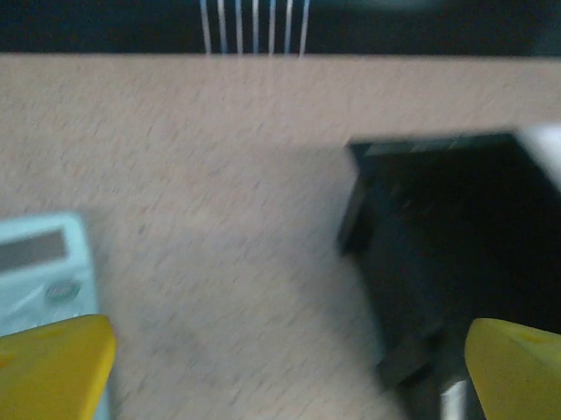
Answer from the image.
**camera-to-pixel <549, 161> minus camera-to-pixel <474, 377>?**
Around 13.4 centimeters deeper.

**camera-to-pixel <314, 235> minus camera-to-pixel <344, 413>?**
Around 7.1 centimeters deeper.

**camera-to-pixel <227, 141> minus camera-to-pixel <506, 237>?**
Around 8.4 centimeters deeper.

